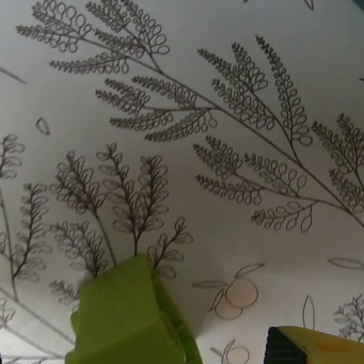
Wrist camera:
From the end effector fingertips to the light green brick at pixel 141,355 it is 1.3 centimeters.
